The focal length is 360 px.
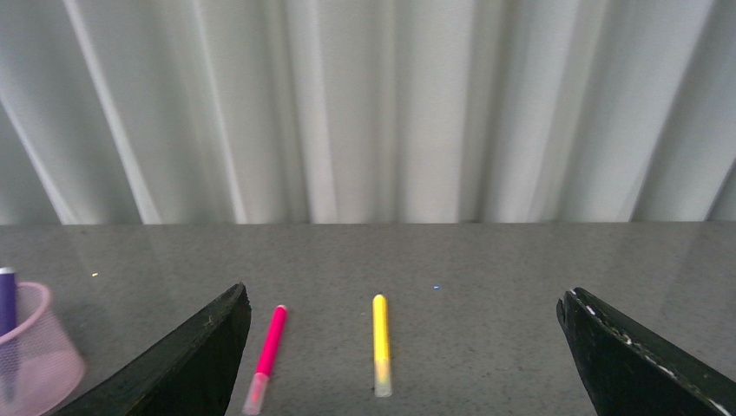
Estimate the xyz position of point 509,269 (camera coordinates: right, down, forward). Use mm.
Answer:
(194, 79, 521)

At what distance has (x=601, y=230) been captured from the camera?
1.983ft

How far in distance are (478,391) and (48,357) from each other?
0.42 metres

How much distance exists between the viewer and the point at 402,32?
51.4cm

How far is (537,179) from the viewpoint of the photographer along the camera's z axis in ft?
1.95

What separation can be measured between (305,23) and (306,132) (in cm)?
15.3

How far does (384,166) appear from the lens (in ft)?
2.07

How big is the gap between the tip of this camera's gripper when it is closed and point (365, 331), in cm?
34.4

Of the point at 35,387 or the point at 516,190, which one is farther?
the point at 516,190

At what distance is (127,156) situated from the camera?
0.58m

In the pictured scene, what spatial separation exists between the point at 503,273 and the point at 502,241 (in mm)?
83

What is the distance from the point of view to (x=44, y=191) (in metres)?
0.64

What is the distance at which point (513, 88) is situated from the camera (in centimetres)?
55.4

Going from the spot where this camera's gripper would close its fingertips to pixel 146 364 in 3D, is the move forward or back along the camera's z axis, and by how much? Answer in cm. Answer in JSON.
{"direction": "back", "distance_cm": 3.3}

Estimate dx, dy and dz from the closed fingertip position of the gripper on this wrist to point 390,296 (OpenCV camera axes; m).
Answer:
(0.012, 0.084, 0.374)

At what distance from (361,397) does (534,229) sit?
1.367 feet

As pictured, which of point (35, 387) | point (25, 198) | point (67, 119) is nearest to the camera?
point (35, 387)

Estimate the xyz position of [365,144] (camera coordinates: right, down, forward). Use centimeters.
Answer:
(-1.6, -11.7, 59.5)

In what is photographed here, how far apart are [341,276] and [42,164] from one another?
52.9 cm

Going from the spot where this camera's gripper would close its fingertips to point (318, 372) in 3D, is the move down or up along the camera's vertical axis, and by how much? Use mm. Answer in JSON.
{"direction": "down", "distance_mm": 141}

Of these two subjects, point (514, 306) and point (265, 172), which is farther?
point (265, 172)

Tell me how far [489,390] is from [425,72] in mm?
419

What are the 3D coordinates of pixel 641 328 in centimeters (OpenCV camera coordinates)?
(5.9, 2.5, 7.9)

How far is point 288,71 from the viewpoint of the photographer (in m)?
0.55

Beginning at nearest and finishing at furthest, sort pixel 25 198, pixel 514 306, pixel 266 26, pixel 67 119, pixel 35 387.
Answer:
pixel 35 387
pixel 514 306
pixel 266 26
pixel 67 119
pixel 25 198

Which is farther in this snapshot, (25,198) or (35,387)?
(25,198)

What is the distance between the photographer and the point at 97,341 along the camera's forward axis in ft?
1.38
